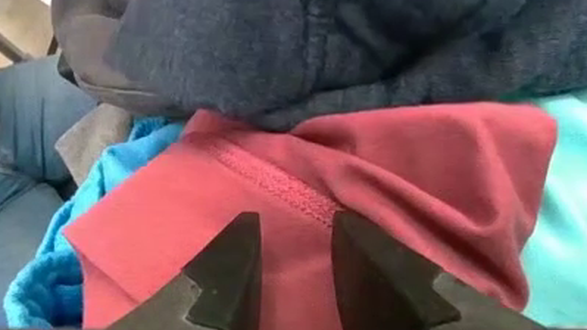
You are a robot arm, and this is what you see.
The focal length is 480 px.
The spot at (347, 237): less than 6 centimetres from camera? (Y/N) N
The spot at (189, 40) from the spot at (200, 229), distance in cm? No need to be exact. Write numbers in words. five centimetres
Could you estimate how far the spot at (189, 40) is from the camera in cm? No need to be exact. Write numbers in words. twelve centimetres
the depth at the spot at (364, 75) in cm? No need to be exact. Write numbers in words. thirteen centimetres
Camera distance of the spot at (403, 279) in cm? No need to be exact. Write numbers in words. seven centimetres
